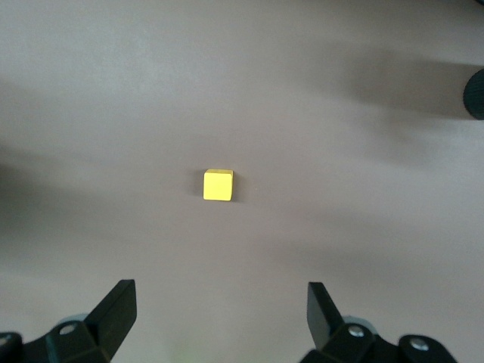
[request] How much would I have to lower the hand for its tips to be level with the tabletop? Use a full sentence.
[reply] To bring its tips level with the tabletop, the hand must descend 413 millimetres.
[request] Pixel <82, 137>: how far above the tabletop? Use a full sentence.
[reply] Pixel <82, 137> is 0 millimetres above the tabletop.
